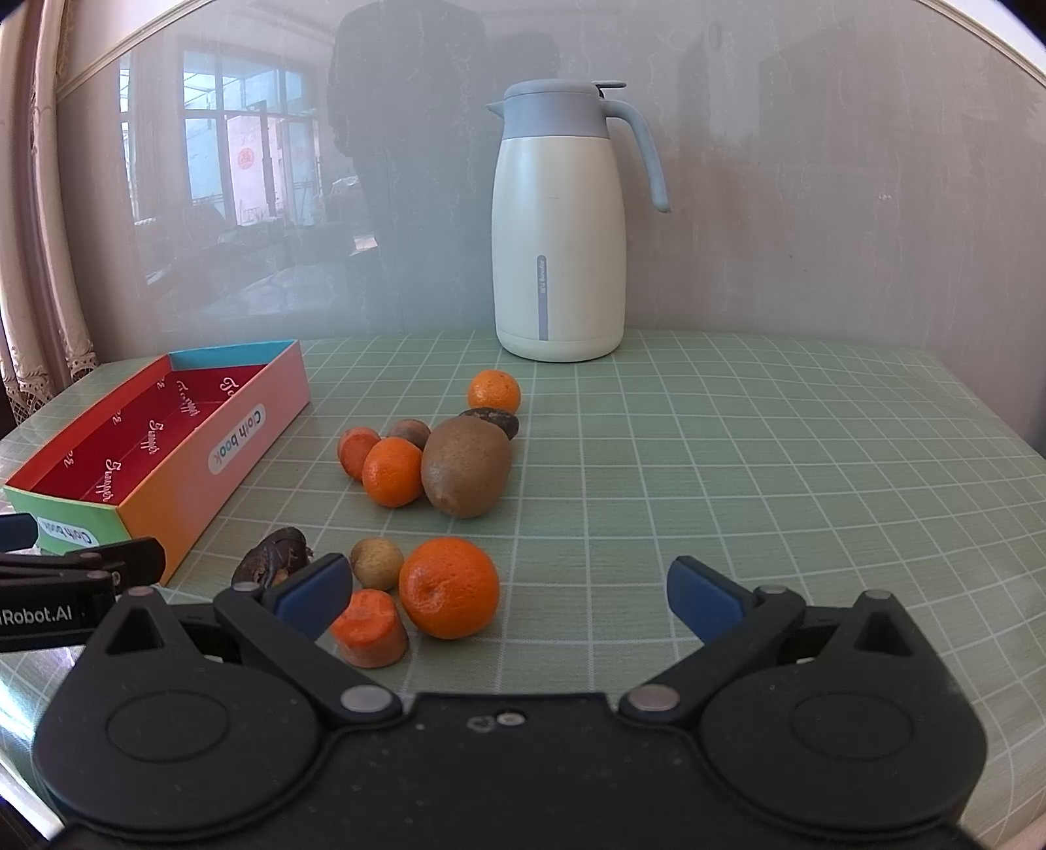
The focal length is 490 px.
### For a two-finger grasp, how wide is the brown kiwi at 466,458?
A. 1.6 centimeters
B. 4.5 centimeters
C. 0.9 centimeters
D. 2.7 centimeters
B

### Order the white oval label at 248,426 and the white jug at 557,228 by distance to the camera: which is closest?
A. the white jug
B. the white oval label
B

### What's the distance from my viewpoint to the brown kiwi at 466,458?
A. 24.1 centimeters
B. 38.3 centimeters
A

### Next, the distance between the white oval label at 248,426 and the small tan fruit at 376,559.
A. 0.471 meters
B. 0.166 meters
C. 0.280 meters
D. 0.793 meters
B

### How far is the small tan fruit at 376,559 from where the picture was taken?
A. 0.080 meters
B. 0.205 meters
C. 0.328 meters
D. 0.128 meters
B

